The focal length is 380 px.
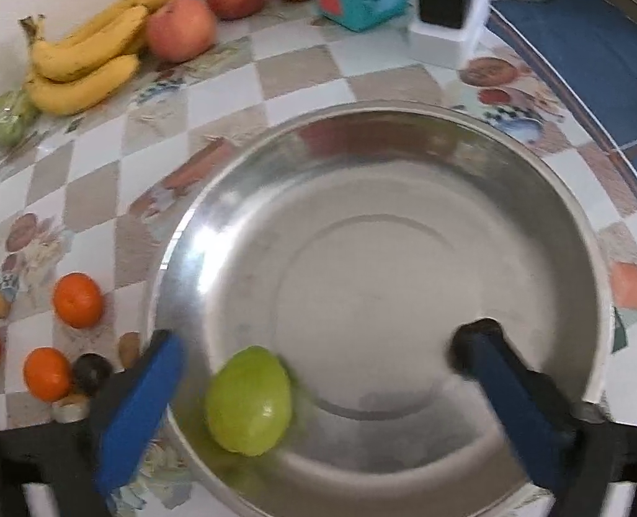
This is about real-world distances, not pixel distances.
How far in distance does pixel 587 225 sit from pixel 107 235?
0.31 metres

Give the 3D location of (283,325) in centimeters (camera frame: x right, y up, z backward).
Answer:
(-1.9, -3.6, -20.3)

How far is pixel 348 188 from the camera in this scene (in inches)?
9.02

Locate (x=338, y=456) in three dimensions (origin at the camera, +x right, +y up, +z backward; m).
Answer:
(0.009, -0.097, -0.168)

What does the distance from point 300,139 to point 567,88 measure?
0.22 metres

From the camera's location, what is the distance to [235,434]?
5.85 inches

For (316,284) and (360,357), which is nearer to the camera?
(360,357)

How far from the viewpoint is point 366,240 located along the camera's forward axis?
215 mm

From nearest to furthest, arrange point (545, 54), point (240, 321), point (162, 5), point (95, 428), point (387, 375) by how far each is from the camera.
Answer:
point (95, 428), point (387, 375), point (240, 321), point (545, 54), point (162, 5)

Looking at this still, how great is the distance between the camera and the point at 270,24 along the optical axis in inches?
13.29

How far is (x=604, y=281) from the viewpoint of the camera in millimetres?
142

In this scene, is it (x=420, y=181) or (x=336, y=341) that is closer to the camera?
(x=336, y=341)

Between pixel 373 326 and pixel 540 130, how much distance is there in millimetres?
178

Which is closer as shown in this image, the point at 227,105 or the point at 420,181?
the point at 420,181

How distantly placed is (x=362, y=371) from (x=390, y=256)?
0.06 meters

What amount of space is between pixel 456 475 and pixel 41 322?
29.6 centimetres

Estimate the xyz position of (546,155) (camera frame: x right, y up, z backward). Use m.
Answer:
(0.151, 0.066, -0.213)

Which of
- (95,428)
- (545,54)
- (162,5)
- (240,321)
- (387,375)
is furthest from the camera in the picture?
(162,5)

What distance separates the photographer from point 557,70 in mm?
242

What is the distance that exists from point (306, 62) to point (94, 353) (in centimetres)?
28.0

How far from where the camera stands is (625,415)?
139 millimetres

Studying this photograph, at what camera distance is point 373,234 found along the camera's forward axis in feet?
0.70

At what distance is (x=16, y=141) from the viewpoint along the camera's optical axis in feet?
1.17
